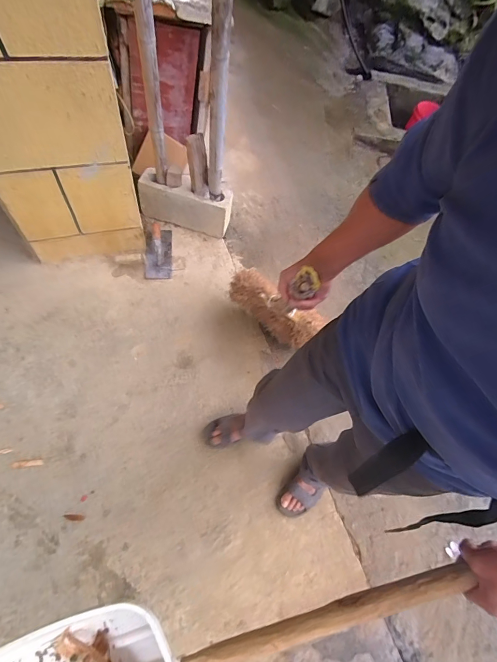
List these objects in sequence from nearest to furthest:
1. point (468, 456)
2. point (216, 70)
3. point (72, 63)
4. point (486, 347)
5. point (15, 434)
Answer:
point (486, 347), point (468, 456), point (72, 63), point (216, 70), point (15, 434)

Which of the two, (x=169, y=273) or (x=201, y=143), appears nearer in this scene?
(x=201, y=143)

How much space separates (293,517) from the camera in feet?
3.684

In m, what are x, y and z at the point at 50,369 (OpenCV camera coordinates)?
(-0.718, 0.141, 1.252)

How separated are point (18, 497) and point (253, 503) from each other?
72.8 cm

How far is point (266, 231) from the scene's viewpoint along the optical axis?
67.31 inches

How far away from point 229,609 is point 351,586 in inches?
14.93

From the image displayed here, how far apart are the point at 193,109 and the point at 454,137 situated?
1.590m

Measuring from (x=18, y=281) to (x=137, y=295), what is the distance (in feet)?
1.562

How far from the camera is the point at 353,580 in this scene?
1.078 metres

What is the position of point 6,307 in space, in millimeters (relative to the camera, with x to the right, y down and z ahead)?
(-934, -92, 1336)

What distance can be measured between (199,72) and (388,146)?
1452 millimetres

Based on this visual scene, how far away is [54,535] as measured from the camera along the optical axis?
1034 mm

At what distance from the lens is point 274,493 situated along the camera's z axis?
115.7cm

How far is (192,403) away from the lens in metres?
1.258

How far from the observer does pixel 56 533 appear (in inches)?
40.77

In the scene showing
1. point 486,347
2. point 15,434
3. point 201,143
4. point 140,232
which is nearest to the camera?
point 486,347

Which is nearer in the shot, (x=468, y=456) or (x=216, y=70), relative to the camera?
(x=468, y=456)

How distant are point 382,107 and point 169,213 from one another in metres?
1.741

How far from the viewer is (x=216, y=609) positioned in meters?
1.001

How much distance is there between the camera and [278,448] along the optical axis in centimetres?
122.1

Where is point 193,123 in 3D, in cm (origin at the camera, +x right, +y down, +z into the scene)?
(-25.8, -96.7, 161.2)

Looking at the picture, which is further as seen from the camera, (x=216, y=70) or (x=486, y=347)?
(x=216, y=70)
